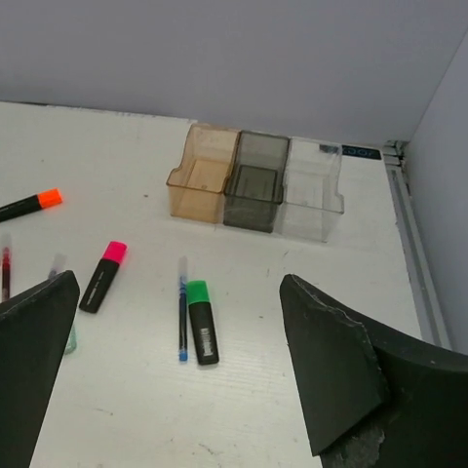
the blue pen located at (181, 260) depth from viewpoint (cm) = 52.2
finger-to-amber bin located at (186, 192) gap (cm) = 38.8
